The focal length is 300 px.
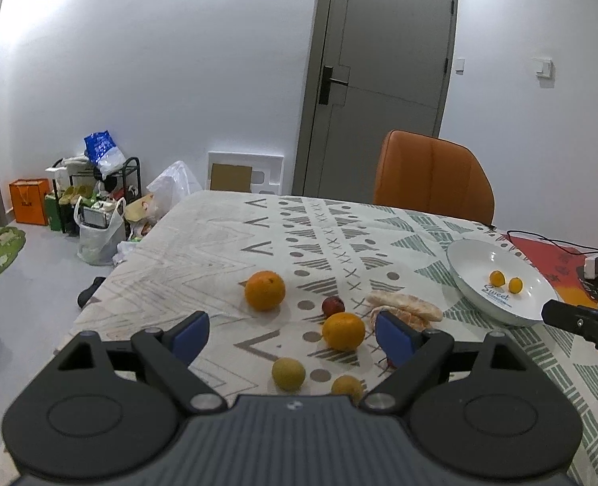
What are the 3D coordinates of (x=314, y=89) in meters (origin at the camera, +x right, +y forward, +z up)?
(0.090, 1.545, 0.879)

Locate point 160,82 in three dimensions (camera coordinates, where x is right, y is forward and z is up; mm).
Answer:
(-821, 1441, 958)

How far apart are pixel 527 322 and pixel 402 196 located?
0.585 metres

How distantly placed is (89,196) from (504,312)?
2.010 meters

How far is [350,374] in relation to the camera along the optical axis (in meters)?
0.241

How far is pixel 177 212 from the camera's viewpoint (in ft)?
1.565

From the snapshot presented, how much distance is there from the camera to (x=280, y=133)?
1.659 meters

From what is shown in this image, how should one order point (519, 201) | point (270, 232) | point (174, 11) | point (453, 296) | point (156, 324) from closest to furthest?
point (156, 324) → point (453, 296) → point (270, 232) → point (519, 201) → point (174, 11)

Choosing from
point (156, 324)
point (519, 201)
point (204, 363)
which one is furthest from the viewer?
point (519, 201)

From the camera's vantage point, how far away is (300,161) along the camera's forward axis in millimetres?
1745

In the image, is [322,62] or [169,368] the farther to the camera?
[322,62]

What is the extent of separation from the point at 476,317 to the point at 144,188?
1.936m

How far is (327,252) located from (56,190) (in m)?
2.013

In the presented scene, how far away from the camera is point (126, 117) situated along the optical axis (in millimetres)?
1512

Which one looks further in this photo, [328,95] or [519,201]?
[328,95]

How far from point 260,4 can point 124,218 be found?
1475mm

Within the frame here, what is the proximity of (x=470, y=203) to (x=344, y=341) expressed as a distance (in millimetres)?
849

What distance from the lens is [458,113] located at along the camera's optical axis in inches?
57.23

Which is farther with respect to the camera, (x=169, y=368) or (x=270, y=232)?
(x=270, y=232)

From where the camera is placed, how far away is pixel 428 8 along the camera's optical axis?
50.58 inches

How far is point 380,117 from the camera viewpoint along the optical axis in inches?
64.38

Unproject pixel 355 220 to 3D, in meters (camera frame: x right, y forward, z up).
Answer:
(0.101, 0.525, 0.041)

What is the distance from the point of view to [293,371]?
0.709 feet
